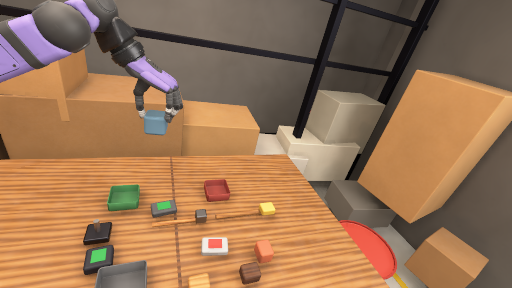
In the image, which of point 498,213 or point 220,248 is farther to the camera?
point 498,213

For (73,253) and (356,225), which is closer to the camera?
(73,253)

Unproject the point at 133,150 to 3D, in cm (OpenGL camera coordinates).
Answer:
(-74.3, -3.9, -141.3)

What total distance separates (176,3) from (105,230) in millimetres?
2178

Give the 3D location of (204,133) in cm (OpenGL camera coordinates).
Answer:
(-34.4, 7.0, -155.5)

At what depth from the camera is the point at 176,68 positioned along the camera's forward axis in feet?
8.213

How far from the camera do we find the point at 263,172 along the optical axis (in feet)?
4.130

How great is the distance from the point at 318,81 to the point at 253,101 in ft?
4.469

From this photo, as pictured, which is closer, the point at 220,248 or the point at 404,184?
the point at 220,248

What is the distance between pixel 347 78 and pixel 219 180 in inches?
114.54

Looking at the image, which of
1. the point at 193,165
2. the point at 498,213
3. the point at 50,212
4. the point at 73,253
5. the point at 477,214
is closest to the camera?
the point at 73,253

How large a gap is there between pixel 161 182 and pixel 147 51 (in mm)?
1824

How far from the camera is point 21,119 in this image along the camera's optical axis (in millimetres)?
1124

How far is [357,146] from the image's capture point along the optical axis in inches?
82.94

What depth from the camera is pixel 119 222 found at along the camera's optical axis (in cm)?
82.2

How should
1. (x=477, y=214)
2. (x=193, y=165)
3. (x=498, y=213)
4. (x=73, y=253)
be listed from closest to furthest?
(x=73, y=253) → (x=193, y=165) → (x=498, y=213) → (x=477, y=214)

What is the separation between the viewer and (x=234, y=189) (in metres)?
1.094

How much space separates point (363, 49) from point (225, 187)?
3013 millimetres

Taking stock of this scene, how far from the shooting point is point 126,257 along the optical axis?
0.723 metres

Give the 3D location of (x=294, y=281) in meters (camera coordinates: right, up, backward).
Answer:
(0.127, -0.453, -0.767)

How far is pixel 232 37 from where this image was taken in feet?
8.285

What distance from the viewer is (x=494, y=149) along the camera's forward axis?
4.951ft

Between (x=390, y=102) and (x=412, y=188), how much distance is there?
0.983m
